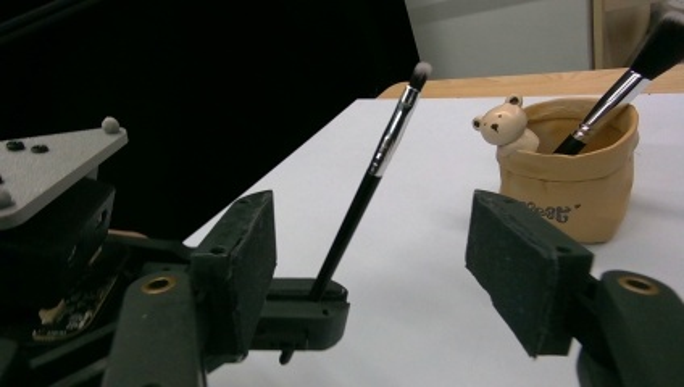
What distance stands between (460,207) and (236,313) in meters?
0.274

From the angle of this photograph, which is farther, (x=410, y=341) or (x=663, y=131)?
(x=663, y=131)

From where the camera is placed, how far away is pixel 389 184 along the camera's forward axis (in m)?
0.385

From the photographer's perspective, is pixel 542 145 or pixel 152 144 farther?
pixel 152 144

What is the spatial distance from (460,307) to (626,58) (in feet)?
5.709

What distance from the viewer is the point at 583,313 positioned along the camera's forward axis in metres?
0.064

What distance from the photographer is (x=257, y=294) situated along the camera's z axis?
0.283ft

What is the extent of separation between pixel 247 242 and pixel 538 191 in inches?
8.21

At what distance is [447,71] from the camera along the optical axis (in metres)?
1.635

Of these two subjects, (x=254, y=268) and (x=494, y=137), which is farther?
(x=494, y=137)

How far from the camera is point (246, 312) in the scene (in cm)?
7.8

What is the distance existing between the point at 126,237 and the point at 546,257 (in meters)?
0.164

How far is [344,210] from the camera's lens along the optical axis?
38.2cm

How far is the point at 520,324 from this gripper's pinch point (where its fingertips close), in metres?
0.052

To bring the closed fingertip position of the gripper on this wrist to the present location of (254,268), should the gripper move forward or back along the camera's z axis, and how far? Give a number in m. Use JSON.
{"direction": "back", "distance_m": 0.029}

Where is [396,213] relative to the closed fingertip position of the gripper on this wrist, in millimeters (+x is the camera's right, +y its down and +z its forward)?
(45, 14, 232)

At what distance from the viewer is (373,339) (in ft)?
0.812

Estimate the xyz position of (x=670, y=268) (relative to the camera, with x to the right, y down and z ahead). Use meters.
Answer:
(0.193, 0.044, 0.205)

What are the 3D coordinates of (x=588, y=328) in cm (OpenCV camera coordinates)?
(4.5, 2.5, 6.3)

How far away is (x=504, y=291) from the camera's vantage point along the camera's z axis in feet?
0.275

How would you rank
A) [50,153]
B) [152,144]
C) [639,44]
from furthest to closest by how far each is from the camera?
[639,44]
[152,144]
[50,153]

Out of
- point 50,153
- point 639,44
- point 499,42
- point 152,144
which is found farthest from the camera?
point 639,44

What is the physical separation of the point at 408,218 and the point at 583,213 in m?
0.143

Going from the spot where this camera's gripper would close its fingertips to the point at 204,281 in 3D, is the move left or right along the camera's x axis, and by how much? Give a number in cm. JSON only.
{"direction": "left", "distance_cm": 3.6}

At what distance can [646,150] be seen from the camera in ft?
0.912

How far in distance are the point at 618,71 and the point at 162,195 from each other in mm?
1172

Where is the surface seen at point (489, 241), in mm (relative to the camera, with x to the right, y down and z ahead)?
(38, 12, 89)
